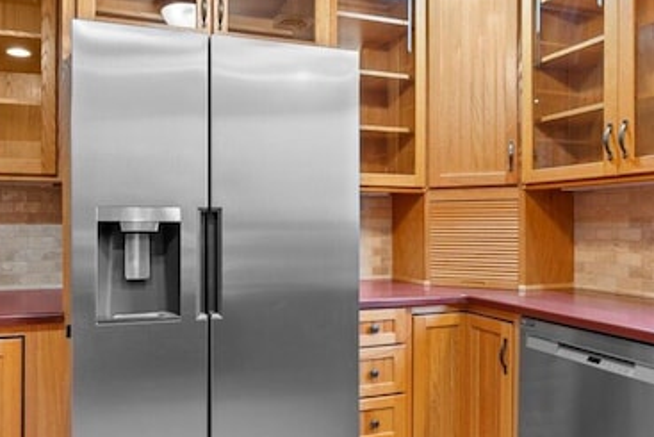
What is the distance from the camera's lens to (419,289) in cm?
255

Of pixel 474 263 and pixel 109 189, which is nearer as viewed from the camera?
pixel 109 189

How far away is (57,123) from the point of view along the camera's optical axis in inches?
77.5

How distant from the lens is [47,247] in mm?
2272

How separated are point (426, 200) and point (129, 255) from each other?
1.52 metres

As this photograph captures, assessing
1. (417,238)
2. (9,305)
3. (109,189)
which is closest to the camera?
(109,189)

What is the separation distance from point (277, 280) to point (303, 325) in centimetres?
17

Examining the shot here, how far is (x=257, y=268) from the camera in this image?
1747 millimetres

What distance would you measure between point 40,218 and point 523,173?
2068 mm

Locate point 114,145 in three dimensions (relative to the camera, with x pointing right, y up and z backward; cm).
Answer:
(-62, 21, -157)

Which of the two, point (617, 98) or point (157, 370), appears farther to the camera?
point (617, 98)

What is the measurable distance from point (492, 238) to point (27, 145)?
78.0 inches

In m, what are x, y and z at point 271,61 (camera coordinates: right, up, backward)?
(-0.18, 0.50, -1.78)

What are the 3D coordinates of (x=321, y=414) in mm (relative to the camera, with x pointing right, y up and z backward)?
(-23, -642, -1845)

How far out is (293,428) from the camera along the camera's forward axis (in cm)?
180

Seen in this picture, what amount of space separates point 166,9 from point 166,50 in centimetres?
41

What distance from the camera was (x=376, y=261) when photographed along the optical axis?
2.92 m

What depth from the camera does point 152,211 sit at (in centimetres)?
160

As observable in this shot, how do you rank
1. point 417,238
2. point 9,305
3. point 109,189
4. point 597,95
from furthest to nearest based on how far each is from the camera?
point 417,238 → point 597,95 → point 9,305 → point 109,189

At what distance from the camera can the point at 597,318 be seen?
1835 mm

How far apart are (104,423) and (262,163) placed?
2.97 feet

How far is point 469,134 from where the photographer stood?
2.61 metres
